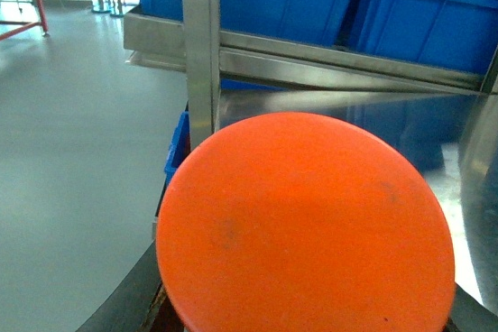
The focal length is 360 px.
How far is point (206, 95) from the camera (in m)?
0.733
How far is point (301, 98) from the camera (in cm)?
69.9
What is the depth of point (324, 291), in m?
0.060
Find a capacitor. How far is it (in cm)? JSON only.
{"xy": [308, 226], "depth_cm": 6.2}
